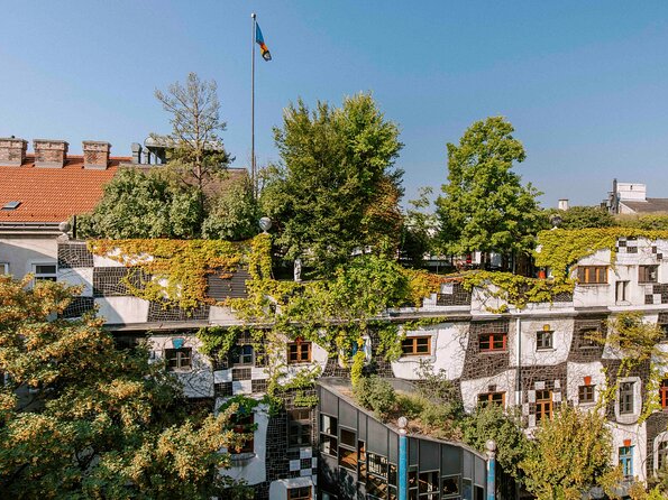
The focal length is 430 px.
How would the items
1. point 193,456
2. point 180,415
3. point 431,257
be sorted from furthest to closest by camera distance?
point 431,257
point 180,415
point 193,456

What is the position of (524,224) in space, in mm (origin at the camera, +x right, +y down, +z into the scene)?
(7754, -1027, 17067)

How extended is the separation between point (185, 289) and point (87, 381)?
369 cm

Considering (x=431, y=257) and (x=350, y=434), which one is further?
(x=431, y=257)

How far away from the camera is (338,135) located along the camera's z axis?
14542 mm

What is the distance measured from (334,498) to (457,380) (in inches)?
229

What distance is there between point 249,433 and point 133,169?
9341 mm

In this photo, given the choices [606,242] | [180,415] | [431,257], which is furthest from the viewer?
[431,257]

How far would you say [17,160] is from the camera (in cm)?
1926

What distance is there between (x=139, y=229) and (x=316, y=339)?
21.6 feet

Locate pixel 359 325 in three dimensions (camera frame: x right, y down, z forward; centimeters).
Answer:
(89, 258, 1452)

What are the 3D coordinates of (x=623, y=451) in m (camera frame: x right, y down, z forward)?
(11.61, 8.07, 16.71)

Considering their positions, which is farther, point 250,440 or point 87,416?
point 250,440

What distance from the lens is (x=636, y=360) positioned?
648 inches

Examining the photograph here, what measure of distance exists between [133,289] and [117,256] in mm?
1125

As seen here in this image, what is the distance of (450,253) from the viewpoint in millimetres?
17173

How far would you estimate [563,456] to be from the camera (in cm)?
1327

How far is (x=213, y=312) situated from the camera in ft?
45.2

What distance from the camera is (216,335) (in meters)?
13.7

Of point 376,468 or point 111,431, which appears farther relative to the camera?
point 376,468

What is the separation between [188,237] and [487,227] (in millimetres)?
11113

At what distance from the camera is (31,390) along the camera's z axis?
12.1m

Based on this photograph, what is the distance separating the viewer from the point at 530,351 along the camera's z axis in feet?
52.2
